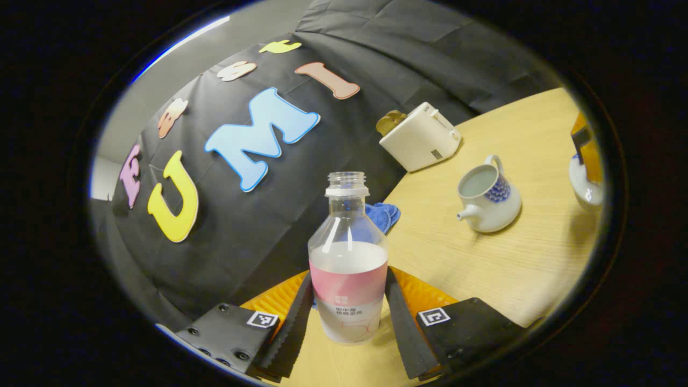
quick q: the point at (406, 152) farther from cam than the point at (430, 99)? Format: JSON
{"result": false}
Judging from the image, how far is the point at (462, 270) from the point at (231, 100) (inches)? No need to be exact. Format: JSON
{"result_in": 35}
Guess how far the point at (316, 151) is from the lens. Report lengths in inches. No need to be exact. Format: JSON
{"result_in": 22}
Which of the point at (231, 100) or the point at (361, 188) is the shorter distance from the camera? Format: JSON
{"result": "point at (361, 188)"}
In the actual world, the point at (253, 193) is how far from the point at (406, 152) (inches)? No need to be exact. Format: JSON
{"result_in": 20}
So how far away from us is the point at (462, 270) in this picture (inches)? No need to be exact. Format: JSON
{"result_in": 6}
